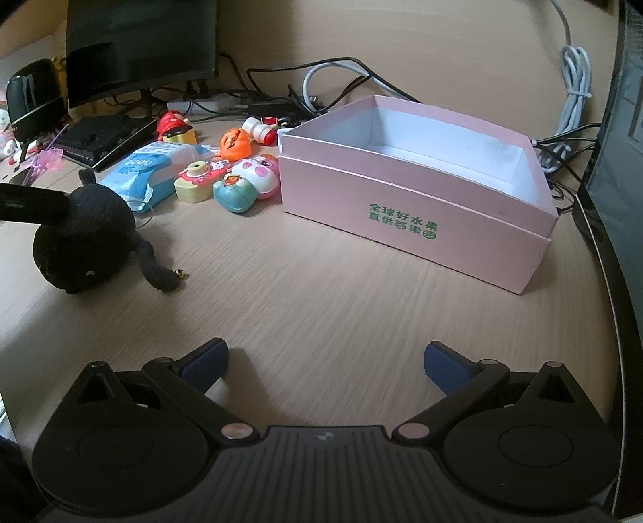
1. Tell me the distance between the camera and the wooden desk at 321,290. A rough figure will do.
0.18 m
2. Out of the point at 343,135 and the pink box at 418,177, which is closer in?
The pink box at 418,177
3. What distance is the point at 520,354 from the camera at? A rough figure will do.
0.15 m
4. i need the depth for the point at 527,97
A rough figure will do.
0.28 m
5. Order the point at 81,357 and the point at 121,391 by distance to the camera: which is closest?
The point at 121,391
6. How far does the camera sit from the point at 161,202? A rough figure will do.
0.26 m
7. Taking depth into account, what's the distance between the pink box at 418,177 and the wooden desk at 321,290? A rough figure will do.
0.09 m
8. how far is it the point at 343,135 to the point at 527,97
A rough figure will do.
0.27 m
